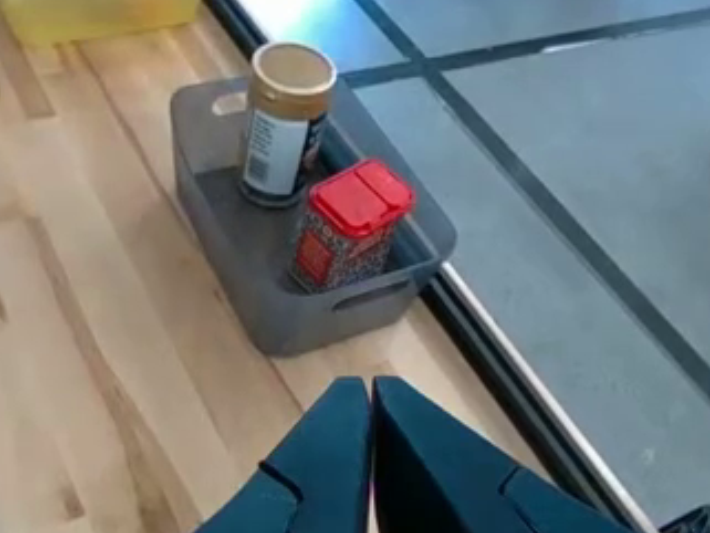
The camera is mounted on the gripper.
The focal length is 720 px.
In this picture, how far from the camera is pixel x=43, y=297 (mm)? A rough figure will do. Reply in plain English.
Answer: It's roughly 465 mm from the lens.
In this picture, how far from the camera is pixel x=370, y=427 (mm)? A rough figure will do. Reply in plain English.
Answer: It's roughly 87 mm from the lens.
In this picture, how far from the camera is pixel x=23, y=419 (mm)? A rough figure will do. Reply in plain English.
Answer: It's roughly 411 mm from the lens.
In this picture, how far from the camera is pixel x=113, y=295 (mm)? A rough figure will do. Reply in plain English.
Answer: It's roughly 478 mm from the lens.
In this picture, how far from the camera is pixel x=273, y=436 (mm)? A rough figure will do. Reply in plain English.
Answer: It's roughly 444 mm from the lens.
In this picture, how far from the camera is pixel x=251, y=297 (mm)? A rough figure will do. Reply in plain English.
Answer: It's roughly 457 mm from the lens.
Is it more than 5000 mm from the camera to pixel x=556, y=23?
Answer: Nope.
